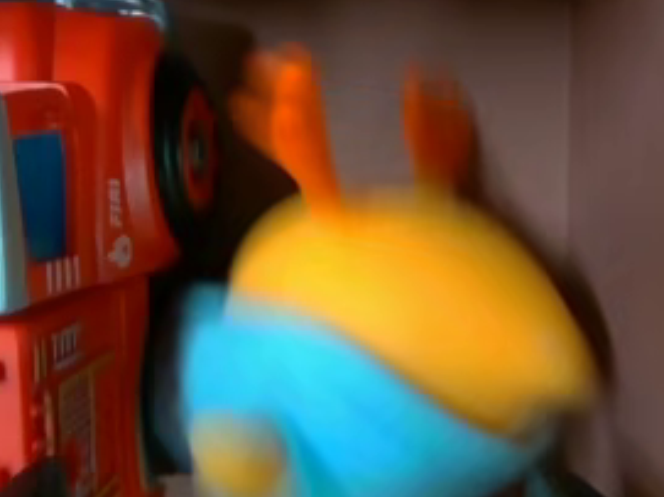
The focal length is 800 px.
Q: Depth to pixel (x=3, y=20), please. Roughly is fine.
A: 11 cm.
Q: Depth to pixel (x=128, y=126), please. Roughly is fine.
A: 12 cm.
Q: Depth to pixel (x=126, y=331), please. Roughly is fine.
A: 12 cm.
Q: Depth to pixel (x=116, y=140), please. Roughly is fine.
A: 12 cm.
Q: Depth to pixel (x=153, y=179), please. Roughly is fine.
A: 12 cm.
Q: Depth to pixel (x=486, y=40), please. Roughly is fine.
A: 15 cm.
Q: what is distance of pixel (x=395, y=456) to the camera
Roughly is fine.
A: 11 cm.
